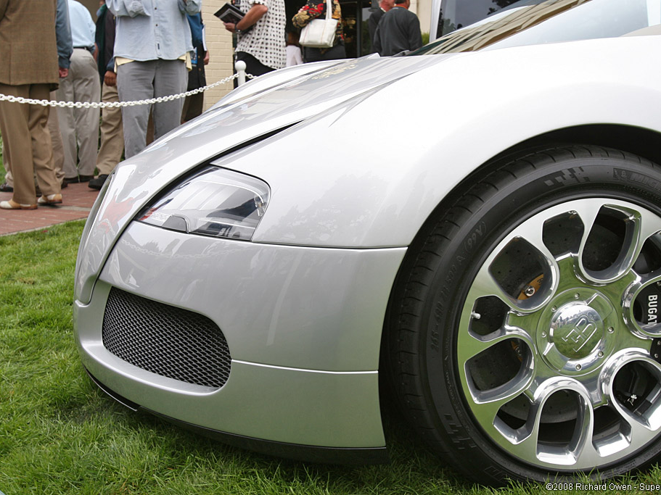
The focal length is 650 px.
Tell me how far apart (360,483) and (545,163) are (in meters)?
0.90

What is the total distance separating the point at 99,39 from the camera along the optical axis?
6.74m

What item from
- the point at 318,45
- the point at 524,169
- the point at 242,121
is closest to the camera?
the point at 524,169

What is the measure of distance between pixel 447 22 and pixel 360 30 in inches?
344

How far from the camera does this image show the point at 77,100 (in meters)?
6.84

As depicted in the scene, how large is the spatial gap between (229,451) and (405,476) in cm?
47

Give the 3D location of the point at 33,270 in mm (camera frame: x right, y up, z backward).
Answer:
(-1644, -129, -3615)

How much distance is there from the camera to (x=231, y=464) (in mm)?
1682

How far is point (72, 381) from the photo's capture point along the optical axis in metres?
2.18

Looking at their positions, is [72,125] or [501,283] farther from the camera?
[72,125]

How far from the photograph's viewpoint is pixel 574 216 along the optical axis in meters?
1.53

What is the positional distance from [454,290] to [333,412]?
0.38 m

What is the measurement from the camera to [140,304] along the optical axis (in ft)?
5.48

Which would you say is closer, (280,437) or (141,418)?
(280,437)

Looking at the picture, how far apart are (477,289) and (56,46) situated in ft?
17.1

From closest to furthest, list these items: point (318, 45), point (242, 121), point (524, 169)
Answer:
point (524, 169) → point (242, 121) → point (318, 45)

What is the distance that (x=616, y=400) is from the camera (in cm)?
165

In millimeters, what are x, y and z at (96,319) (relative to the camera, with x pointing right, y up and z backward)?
(-641, -197, -1786)

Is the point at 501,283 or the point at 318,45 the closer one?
the point at 501,283

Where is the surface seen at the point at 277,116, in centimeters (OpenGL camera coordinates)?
(-14, 35, -173)

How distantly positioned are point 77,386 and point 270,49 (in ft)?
16.1

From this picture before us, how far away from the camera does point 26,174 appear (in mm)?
5264

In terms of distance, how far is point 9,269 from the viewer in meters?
3.62
